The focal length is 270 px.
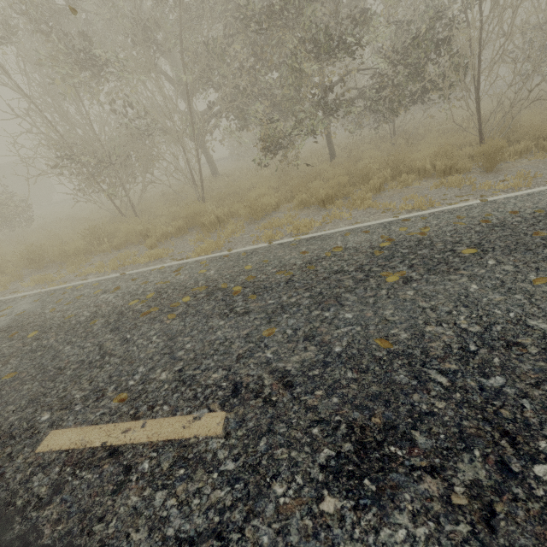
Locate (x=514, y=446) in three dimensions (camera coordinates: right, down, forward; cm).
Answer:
(124, 89, 141)

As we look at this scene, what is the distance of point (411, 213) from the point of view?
5180mm

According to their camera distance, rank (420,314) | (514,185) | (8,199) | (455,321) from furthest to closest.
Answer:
(8,199)
(514,185)
(420,314)
(455,321)

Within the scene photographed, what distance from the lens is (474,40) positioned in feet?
20.2

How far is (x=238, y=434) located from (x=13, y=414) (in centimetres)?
226

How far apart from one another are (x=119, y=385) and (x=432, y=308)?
2930 millimetres

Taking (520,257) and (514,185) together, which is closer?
(520,257)

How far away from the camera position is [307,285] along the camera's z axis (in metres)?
3.32

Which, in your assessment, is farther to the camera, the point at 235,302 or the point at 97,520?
the point at 235,302

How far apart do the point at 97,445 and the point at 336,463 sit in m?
1.71

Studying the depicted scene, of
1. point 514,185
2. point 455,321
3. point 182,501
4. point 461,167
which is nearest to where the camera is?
point 182,501

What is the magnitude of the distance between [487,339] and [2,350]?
217 inches

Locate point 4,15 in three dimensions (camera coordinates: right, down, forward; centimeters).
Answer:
(-805, -772, 820)

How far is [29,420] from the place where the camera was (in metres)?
2.39

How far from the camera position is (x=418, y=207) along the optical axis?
5.22 m

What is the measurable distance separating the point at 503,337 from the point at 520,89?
9.04 meters

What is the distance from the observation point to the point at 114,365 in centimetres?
280

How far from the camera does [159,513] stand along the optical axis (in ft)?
5.01

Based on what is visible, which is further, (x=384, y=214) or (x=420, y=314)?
(x=384, y=214)

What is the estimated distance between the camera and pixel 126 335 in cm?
327

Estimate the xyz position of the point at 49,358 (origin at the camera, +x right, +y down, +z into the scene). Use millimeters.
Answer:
(-2642, 1001, 3221)

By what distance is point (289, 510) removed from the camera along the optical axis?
4.59 feet

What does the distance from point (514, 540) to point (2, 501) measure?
2892mm
